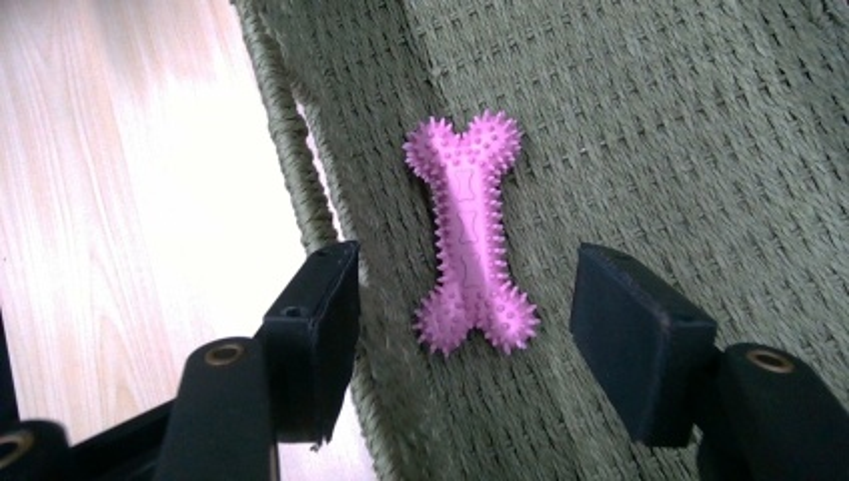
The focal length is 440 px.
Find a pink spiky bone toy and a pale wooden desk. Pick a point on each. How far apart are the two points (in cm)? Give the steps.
Pink spiky bone toy: pixel (467, 235), depth ≈ 20.6 cm
Pale wooden desk: pixel (121, 201), depth ≈ 27.5 cm
Offset across the image ≈ 21.4 cm
Depth offset = 27.5 - 20.6 = 6.9 cm
Distance = sqrt(offset across the image^2 + depth offset^2) = sqrt(21.4^2 + 6.9^2) = 22.5 cm
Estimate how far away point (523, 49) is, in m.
0.245
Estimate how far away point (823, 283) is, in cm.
20.7
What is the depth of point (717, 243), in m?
0.217
